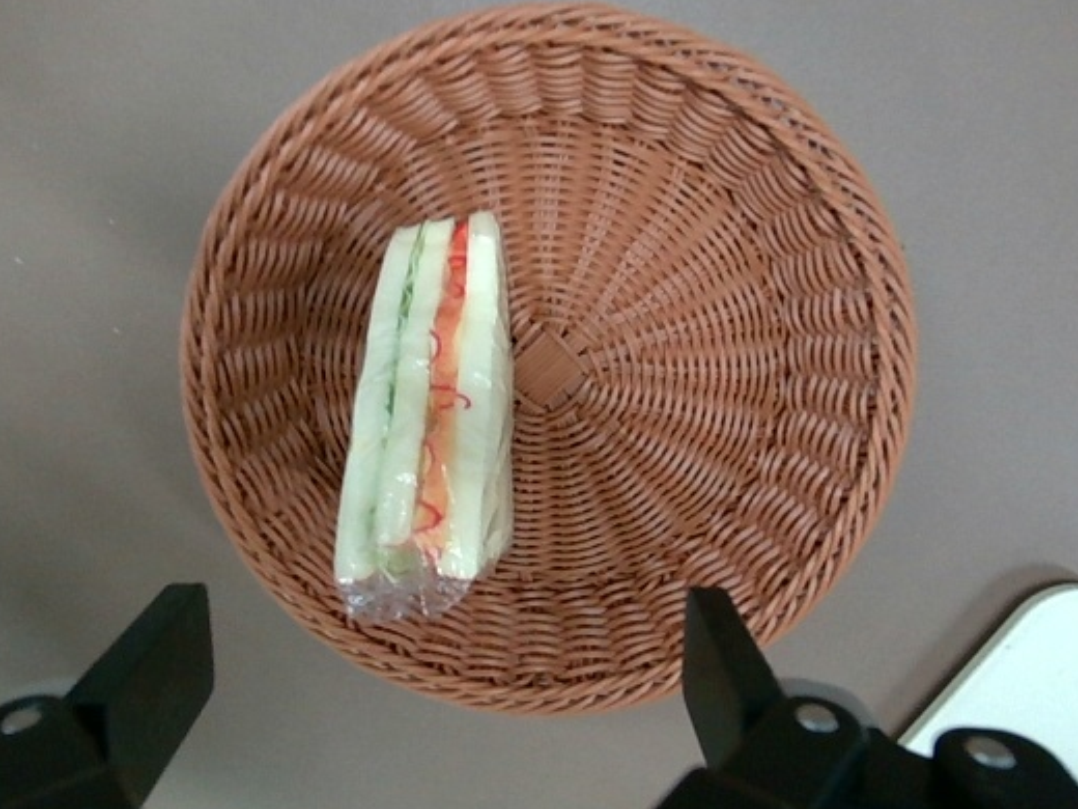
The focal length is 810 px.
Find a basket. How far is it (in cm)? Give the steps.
Location: (707, 283)
Opposite edges: (222, 520), (873, 194)
Span in pixels = √((873 - 222)² + (520 - 194)²) = 728 px
Real span ≈ 29.0 cm
Distance = focal length · real span / span in pixels = 810 · 29.0 / 728 = 32.3 cm
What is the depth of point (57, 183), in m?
0.359
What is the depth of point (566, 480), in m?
0.368
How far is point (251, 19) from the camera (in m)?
0.344
